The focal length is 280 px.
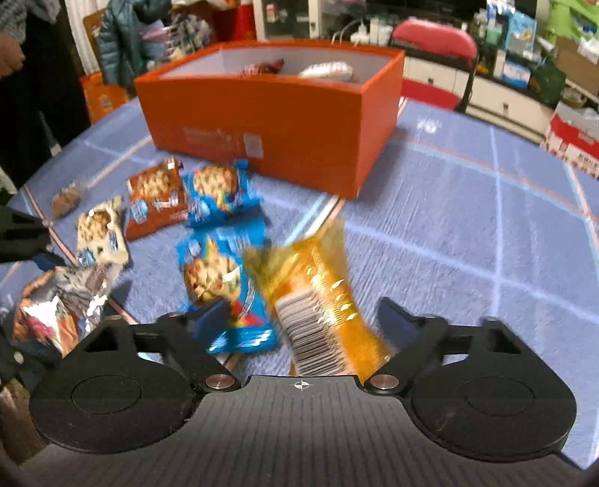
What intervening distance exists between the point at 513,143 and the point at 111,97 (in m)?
1.863

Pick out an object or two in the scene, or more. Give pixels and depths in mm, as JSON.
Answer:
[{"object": "yellow snack bag", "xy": [322, 300], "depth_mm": 127}]

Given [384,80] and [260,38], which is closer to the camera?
[384,80]

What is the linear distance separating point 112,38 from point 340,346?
167.4 cm

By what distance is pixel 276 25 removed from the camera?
1457mm

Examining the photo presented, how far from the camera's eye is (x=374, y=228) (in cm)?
22.3

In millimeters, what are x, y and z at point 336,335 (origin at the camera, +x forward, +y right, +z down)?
(120, 14, 45)

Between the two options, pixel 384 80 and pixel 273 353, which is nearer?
pixel 273 353

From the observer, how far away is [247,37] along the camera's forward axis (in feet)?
4.960

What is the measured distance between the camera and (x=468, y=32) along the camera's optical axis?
0.938m

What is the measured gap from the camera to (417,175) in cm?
26.7

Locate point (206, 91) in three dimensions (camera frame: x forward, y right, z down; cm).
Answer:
(22.2, -9.1, -13.2)

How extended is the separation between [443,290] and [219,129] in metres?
0.242

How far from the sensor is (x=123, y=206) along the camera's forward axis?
0.259m

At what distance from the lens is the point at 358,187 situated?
9.32 inches

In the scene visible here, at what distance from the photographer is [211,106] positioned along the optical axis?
23.3 centimetres

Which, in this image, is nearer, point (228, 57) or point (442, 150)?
point (442, 150)

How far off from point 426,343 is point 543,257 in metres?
0.219
